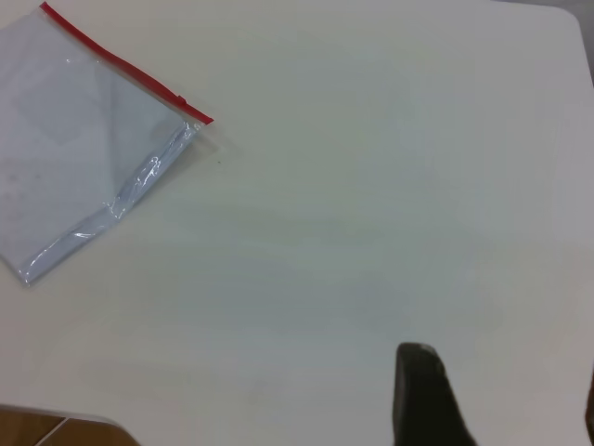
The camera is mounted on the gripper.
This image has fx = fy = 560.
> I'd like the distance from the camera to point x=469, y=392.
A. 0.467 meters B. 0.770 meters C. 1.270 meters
A
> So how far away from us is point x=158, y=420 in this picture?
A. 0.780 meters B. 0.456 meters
B
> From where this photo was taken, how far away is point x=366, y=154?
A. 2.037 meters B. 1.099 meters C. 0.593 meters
C
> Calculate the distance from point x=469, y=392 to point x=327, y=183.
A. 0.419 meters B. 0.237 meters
B
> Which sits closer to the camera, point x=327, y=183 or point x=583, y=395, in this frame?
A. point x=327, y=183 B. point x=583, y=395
B
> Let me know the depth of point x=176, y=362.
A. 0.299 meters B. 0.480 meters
B
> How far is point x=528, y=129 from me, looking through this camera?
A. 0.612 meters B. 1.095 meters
A
